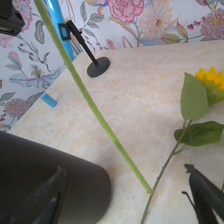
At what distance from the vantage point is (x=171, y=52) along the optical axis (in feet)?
1.282

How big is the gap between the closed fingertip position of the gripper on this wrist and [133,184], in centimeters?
17.0

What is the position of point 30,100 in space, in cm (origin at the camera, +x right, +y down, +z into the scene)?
(-42.0, -5.8, 71.7)

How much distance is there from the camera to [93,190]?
0.679ft

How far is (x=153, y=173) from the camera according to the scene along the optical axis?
0.233 m

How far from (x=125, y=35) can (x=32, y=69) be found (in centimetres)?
50.1

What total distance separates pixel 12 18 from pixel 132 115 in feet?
0.875

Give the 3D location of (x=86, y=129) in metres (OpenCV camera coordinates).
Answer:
(-0.072, 0.047, 0.390)

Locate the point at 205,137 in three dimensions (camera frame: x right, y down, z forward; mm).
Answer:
(158, 39, 194)

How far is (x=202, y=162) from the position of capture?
201mm

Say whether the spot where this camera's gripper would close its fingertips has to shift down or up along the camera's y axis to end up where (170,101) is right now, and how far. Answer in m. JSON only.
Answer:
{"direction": "up", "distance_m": 0.073}

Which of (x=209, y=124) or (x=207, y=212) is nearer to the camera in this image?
(x=207, y=212)

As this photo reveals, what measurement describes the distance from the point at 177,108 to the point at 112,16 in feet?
1.461

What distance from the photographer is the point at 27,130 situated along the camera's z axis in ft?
1.811

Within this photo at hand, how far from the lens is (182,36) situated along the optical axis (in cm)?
39.8

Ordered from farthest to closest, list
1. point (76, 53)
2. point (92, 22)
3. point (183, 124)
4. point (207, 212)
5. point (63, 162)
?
1. point (76, 53)
2. point (92, 22)
3. point (183, 124)
4. point (63, 162)
5. point (207, 212)

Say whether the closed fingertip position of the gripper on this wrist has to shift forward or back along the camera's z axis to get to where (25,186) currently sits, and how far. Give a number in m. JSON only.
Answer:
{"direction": "forward", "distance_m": 0.034}

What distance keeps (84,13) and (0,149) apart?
635 mm

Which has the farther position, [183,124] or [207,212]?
[183,124]

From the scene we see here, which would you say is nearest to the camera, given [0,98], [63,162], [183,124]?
[63,162]

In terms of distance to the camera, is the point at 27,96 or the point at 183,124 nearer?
the point at 183,124

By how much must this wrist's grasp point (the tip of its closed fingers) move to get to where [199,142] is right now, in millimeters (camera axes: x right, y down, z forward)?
(130, -1, 92)

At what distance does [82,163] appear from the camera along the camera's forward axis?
0.707ft

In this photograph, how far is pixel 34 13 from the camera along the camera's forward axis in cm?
64.1

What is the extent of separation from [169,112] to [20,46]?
72.2 centimetres

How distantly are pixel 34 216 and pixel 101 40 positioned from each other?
0.689 meters

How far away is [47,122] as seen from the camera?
516 mm
